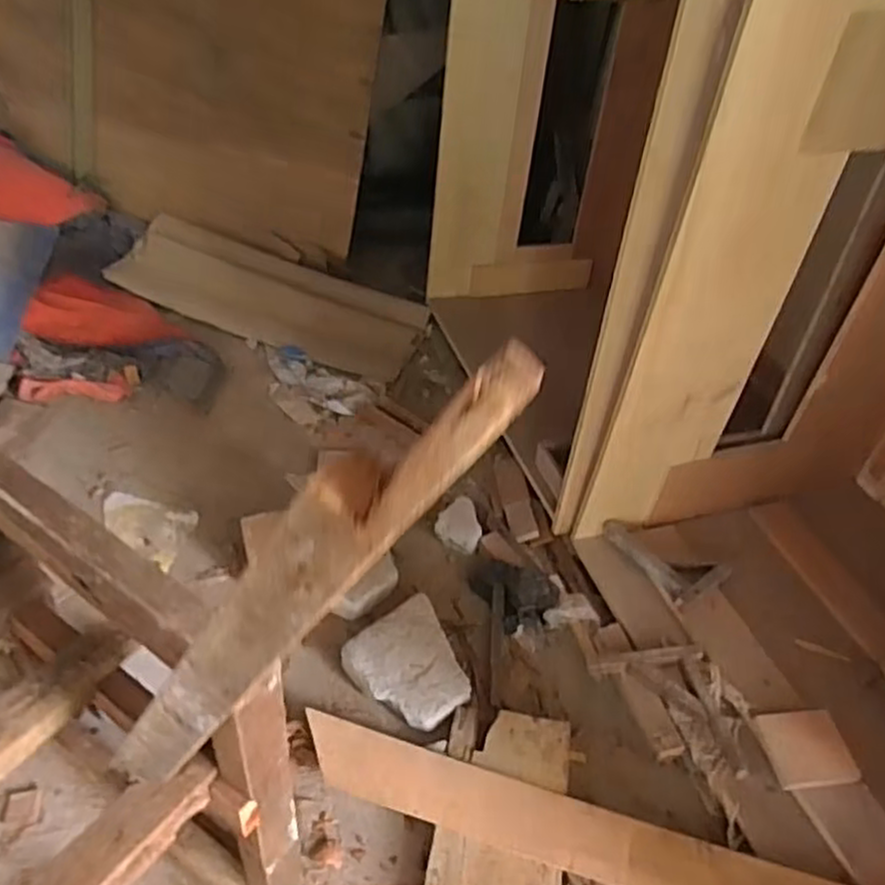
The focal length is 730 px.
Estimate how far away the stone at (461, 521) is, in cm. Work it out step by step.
Edges: (464, 495), (464, 554)
True size ≈ 12.2 cm
Apparent size = 554 − 495 = 59 px
Depth = focal length × true size / apparent size = 730 × 12.2 / 59 = 150.9 cm
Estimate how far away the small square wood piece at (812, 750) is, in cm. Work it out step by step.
Edges: (751, 720), (860, 779)
True size ≈ 19.6 cm
Apparent size = √((860 − 751)² + (779 − 720)²) = 124 px
Depth = focal length × true size / apparent size = 730 × 19.6 / 124 = 115.4 cm
